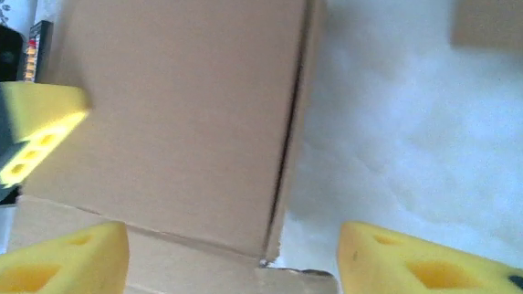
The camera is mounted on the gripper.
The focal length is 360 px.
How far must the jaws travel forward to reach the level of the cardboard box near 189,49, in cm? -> about 11.7 centimeters
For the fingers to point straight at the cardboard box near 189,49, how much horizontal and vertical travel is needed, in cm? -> left: 2.2 centimeters; up: 1.5 centimeters
